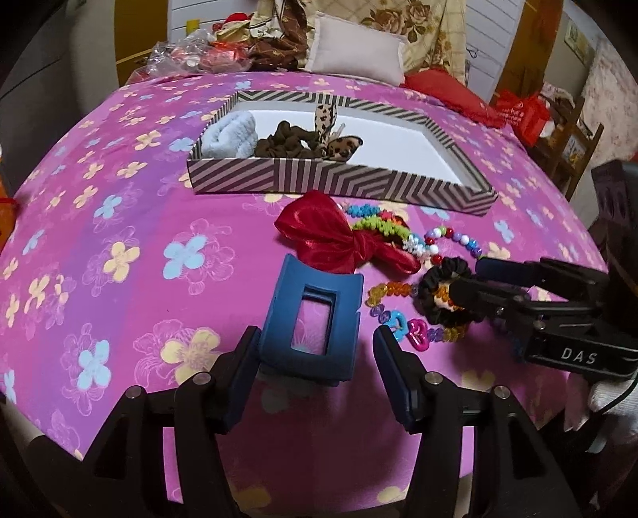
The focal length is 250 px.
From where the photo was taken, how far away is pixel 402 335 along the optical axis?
14.9cm

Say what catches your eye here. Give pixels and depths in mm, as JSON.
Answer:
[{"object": "striped box", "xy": [339, 179], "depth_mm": 203}, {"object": "blue hair clip", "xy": [313, 318], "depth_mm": 152}]

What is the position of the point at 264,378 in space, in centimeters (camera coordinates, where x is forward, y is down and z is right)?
(12.6, 6.3, -3.1)

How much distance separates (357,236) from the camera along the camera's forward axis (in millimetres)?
171

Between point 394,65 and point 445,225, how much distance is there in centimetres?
92.7

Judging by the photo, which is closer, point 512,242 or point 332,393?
point 332,393

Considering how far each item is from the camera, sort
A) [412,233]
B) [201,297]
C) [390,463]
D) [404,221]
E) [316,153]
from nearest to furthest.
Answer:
[390,463] < [201,297] < [412,233] < [404,221] < [316,153]

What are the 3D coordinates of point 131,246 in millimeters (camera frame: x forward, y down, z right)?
(160, -18, -156)

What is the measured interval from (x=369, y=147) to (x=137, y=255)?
0.951 ft

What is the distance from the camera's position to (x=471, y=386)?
0.134 meters

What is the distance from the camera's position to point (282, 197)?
212 millimetres

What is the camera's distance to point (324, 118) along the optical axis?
0.245 m

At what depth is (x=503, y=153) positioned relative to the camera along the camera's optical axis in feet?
1.518

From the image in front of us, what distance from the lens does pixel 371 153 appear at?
0.921 ft

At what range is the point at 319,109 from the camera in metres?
0.248

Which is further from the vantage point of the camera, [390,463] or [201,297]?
[201,297]

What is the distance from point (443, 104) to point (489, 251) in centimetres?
68.3

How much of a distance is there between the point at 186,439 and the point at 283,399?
0.270ft
